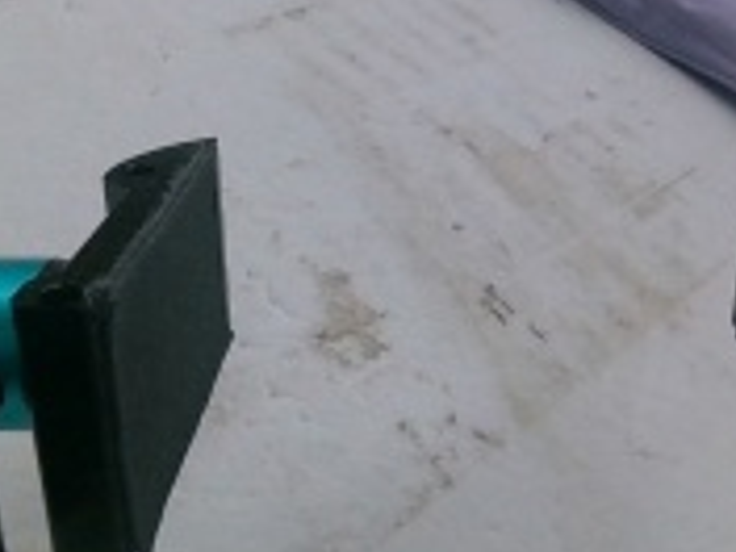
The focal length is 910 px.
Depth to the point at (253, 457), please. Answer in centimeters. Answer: About 15 cm.
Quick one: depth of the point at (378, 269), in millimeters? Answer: Close to 179 mm.
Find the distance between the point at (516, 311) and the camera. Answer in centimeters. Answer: The depth is 18 cm.
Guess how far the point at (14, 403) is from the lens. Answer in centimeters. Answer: Somewhere near 8 cm.
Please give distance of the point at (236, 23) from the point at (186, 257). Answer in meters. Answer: Close to 0.15 m.
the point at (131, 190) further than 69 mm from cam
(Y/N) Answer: Y
